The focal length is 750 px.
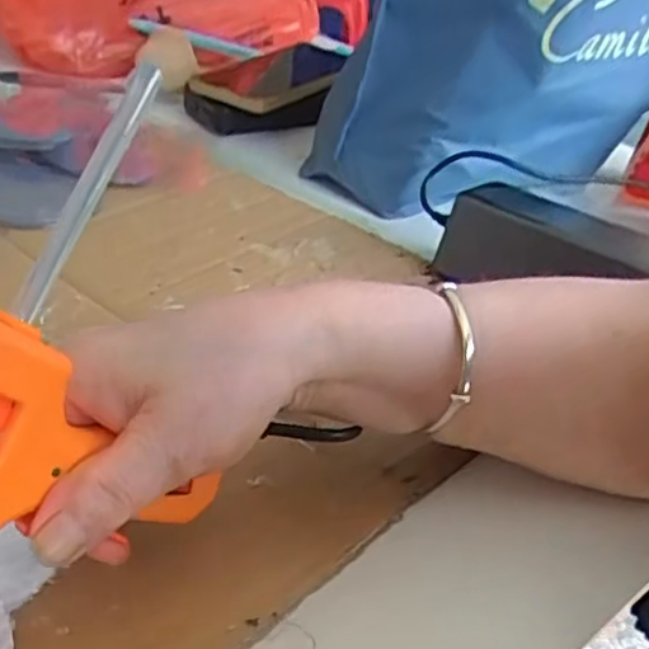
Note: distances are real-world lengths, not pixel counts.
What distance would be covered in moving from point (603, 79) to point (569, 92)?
31 millimetres

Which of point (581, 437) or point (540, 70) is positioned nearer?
point (581, 437)

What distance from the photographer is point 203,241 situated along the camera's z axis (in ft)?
1.639

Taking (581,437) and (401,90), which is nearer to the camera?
(581,437)

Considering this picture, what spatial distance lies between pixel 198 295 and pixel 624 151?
15.10 inches

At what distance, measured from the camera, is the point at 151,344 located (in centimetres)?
23.5

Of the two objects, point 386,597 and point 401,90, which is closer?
point 386,597

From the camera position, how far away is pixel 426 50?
53.7 cm

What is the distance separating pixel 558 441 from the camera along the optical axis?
12.44 inches

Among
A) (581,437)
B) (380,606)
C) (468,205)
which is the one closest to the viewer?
(380,606)

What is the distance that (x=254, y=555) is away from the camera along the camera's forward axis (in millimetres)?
288

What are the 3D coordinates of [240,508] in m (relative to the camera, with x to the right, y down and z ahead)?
(-0.035, 0.077, 0.304)

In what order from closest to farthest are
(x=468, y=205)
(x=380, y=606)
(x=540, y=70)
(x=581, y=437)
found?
(x=380, y=606)
(x=581, y=437)
(x=468, y=205)
(x=540, y=70)

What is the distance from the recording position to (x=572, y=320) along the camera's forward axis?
0.317 meters

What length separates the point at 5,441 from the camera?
0.649ft

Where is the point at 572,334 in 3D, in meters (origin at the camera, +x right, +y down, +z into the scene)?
(0.092, 0.008, 0.314)

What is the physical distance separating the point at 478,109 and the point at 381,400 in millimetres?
302

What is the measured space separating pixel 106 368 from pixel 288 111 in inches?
19.29

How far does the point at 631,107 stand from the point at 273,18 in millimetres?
399

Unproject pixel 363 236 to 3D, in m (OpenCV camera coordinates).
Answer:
(0.021, -0.051, 0.527)

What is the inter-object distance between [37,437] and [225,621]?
0.336ft

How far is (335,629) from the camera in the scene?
0.269 m

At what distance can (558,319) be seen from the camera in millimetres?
315
